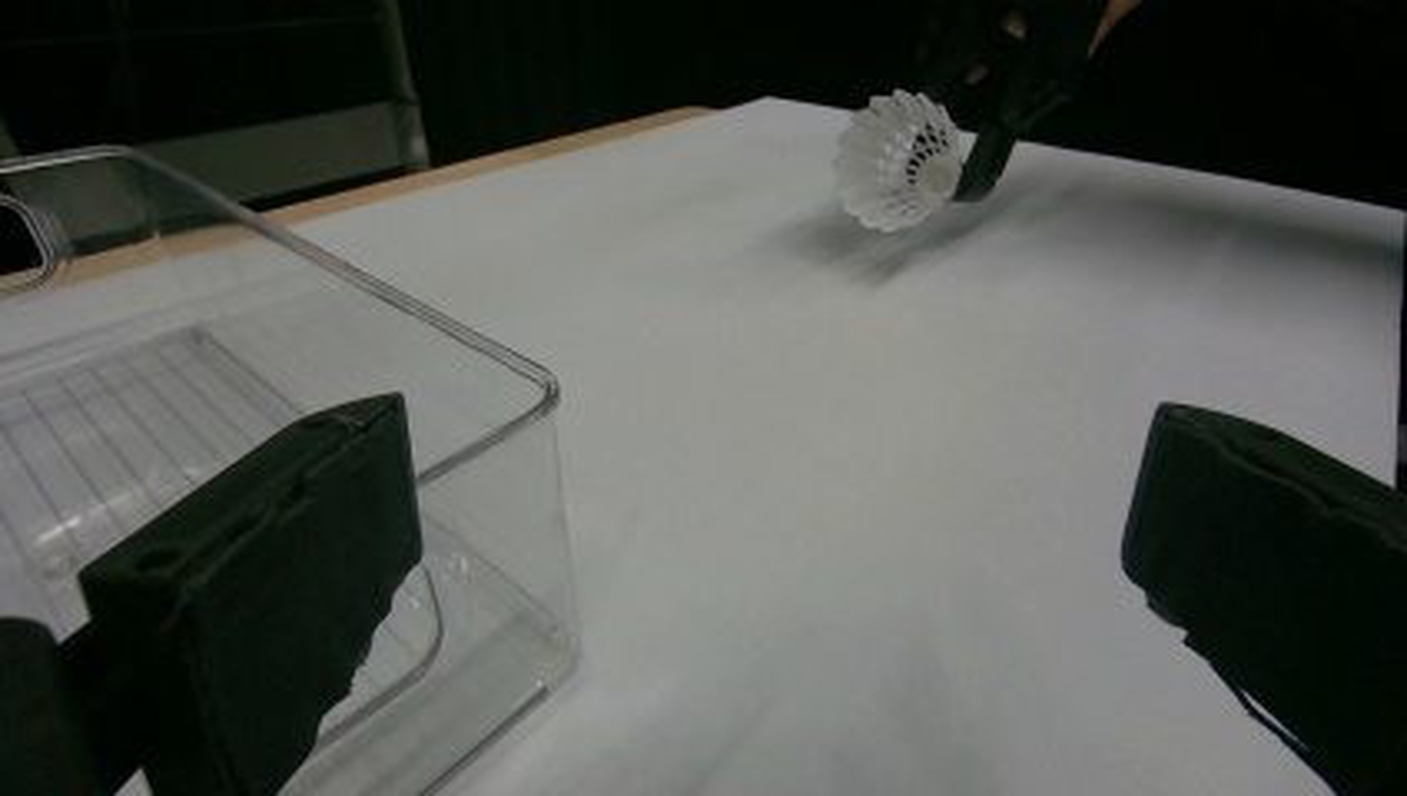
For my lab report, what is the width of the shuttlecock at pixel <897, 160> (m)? 0.072 m.
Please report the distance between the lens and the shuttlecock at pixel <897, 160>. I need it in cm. 37.1 cm.
